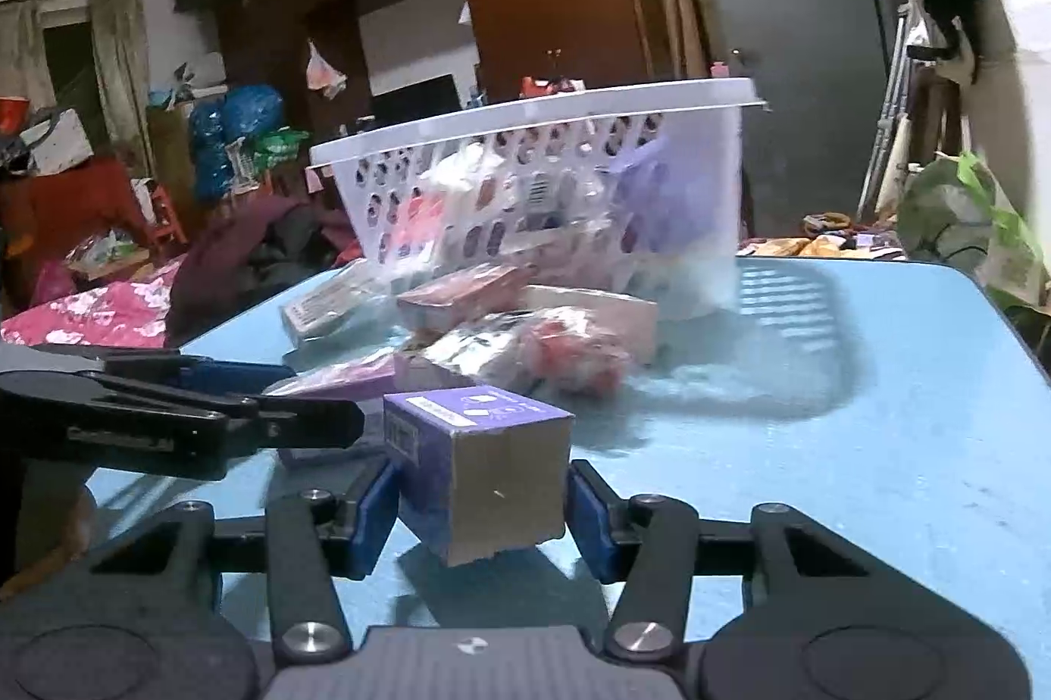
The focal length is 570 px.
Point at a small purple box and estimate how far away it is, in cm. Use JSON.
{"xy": [481, 468], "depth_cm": 11.9}
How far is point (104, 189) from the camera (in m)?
2.561
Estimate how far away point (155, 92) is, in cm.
305.2
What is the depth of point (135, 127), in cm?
300.7
